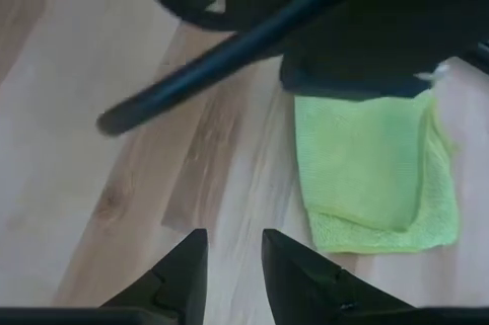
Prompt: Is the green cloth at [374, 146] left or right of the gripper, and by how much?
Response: Should be 5.5 inches right.

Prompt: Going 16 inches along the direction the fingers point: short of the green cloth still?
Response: No

